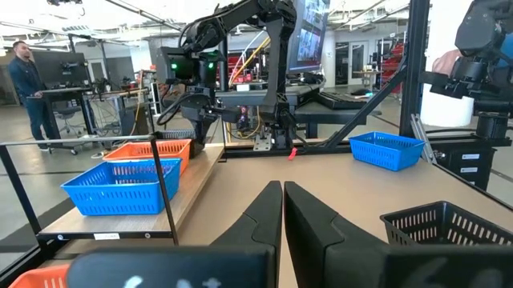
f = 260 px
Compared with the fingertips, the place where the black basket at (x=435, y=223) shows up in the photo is lower.
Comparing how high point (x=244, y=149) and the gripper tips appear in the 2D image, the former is higher.
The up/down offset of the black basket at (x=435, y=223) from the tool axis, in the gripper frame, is 172 mm down.
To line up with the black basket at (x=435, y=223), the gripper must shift right.
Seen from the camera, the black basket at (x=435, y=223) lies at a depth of 365 mm.
